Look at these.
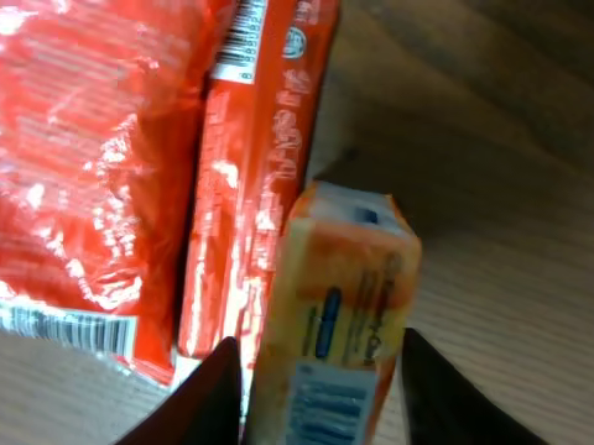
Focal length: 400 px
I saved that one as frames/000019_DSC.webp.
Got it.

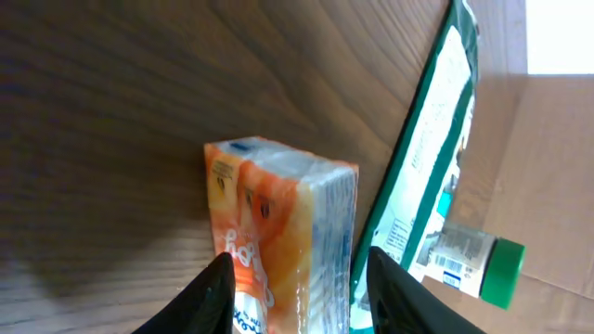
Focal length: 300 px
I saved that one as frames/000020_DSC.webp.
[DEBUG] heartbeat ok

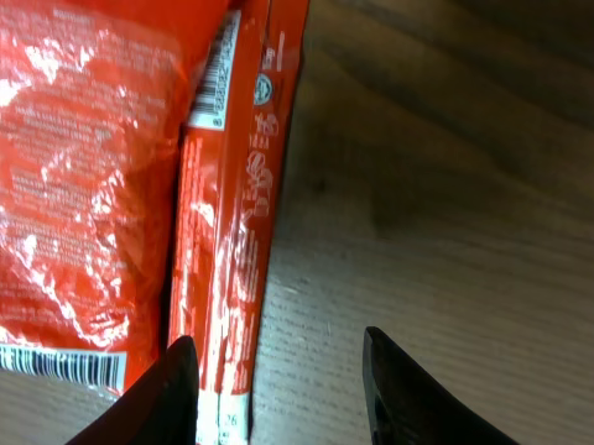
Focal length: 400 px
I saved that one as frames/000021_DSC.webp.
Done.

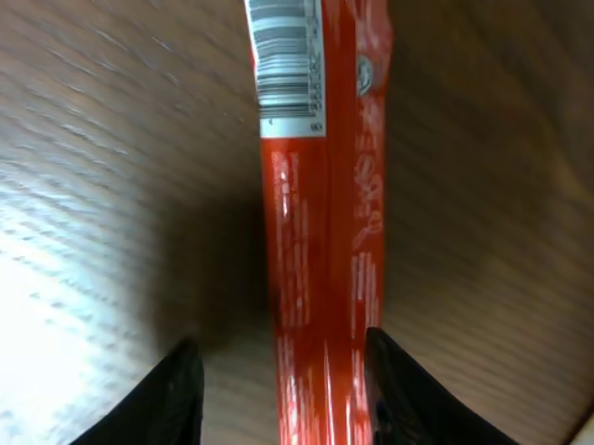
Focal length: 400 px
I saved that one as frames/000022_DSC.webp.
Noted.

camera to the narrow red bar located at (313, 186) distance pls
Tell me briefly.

I'd say 8.5 centimeters.

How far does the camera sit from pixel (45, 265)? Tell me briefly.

Looks like 8.5 centimeters.

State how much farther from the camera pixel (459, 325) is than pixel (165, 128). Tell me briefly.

It's 3.5 centimeters deeper.

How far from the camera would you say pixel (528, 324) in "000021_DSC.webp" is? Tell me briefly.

I'd say 13.2 centimeters.

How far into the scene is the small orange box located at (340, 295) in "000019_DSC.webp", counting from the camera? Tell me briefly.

Somewhere near 7.0 centimeters.

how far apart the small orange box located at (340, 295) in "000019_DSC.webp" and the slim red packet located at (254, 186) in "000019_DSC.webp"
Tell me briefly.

Looks like 5.0 centimeters.

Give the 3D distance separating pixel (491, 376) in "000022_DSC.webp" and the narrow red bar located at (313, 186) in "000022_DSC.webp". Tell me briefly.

It comes to 9.1 centimeters.

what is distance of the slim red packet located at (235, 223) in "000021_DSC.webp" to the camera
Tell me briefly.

It's roughly 10.9 centimeters from the lens.

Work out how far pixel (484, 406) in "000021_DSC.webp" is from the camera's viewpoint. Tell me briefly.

Close to 13.8 centimeters.

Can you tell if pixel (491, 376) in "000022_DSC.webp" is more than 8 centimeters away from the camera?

Yes

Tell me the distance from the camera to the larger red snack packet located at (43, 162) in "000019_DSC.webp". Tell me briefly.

Roughly 9.3 centimeters from the viewpoint.

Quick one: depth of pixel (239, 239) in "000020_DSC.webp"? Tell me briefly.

It's about 9.8 centimeters away.

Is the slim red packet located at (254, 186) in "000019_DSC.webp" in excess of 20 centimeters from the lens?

No

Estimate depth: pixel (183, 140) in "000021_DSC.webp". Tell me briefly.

Estimated at 10.0 centimeters.

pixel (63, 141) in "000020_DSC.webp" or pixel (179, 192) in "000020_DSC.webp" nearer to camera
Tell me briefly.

That's pixel (63, 141) in "000020_DSC.webp".

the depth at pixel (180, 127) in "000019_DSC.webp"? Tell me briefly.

That's 10.1 centimeters.

